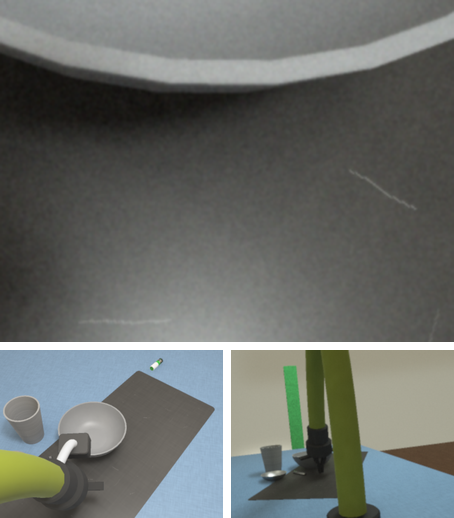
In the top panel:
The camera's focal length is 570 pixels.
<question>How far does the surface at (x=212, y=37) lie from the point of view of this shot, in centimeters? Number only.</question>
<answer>11.0</answer>
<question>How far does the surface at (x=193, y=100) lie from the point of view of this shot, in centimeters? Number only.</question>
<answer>12.0</answer>
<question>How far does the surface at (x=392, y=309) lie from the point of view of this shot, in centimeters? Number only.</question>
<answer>12.1</answer>
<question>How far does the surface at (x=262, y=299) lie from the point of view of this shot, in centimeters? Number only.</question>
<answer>11.4</answer>
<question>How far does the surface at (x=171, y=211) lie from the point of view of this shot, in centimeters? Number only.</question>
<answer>11.3</answer>
